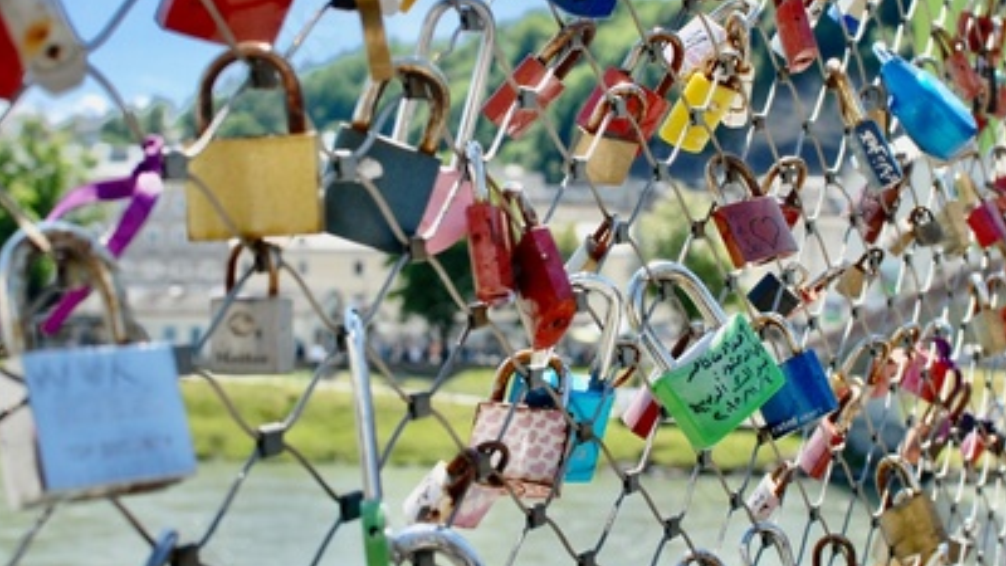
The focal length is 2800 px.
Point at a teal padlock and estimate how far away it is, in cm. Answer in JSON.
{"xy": [705, 363], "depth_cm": 104.8}
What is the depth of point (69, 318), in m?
0.790
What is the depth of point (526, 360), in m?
0.992
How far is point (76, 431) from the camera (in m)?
0.745
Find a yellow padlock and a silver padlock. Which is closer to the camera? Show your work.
Yellow padlock: at (697, 111), depth ≈ 112.6 cm
Silver padlock: at (81, 388), depth ≈ 74.8 cm
Depths: 74.8 < 112.6
Answer: silver padlock
